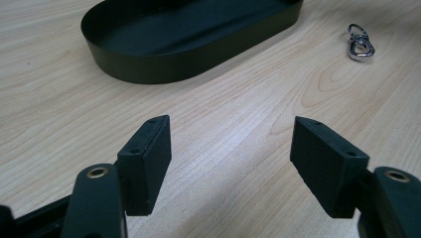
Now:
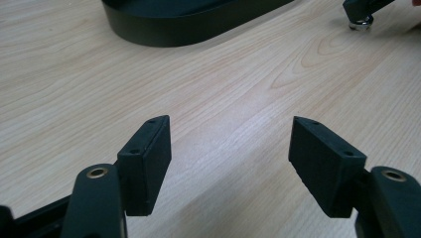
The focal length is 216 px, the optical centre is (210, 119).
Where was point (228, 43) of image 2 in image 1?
[222, 78]
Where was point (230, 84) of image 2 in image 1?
[225, 130]
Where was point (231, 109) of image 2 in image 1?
[226, 163]
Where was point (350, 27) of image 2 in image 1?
[351, 58]
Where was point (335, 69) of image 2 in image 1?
[338, 110]
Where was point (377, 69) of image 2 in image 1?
[384, 109]
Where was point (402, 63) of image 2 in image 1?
[409, 101]
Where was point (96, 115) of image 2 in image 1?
[72, 173]
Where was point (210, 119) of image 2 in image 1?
[202, 176]
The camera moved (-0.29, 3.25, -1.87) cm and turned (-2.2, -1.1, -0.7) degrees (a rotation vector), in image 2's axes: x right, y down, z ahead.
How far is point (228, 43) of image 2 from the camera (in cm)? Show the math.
Match in image 1: (222, 78)
Lens distortion: small
With the camera's turn undone = (222, 78) rotated by (2.2, 1.1, 0.7) degrees = (227, 69)
Shift in y = 69 - 43 = 26 px
Pixels from centre = 69 - 119 = -50 px
Depth = (focal length * move down - pixels from centre * move ahead) / shift = (216 * 3.25 - (-50) * (-1.87)) / 26 = (702 - 93.5) / 26 = 608.5 / 26 = 23.4 cm
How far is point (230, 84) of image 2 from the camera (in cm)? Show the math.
Match in image 1: (225, 130)
Lens distortion: small
With the camera's turn undone = (225, 130) rotated by (2.2, 1.1, 0.7) degrees = (229, 122)
Shift in y = 122 - 84 = 38 px
Pixels from centre = 122 - 119 = 3 px
Depth = (focal length * move down - pixels from centre * move ahead) / shift = (216 * 3.25 - 3 * (-1.87)) / 38 = (702 - (-5.61)) / 38 = 707.61 / 38 = 18.6 cm
